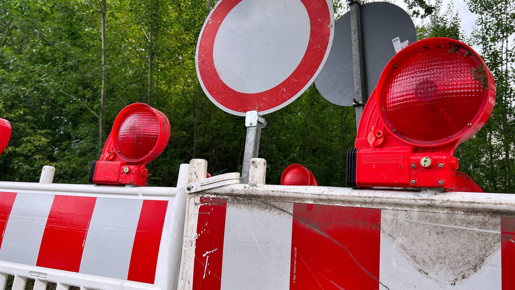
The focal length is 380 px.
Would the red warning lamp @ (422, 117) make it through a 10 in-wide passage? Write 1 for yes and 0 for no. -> 1
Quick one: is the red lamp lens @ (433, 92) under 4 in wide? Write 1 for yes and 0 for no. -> 0
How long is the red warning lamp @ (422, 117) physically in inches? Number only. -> 11.0
